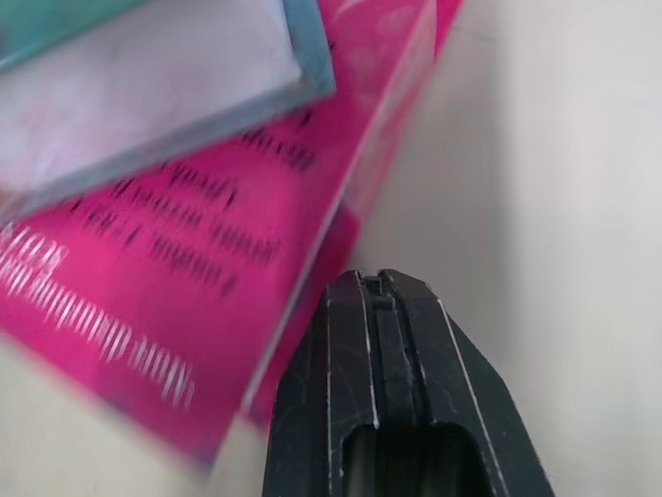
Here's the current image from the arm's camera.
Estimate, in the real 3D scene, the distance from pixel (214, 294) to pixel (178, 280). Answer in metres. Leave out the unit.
0.009
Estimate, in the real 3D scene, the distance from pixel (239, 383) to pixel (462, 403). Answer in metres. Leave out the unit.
0.047
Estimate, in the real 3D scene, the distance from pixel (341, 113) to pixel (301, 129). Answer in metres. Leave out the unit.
0.009
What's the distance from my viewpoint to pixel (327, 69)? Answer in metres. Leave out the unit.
0.088
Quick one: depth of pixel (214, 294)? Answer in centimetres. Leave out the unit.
9.4
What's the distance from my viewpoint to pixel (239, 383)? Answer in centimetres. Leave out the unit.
8.9
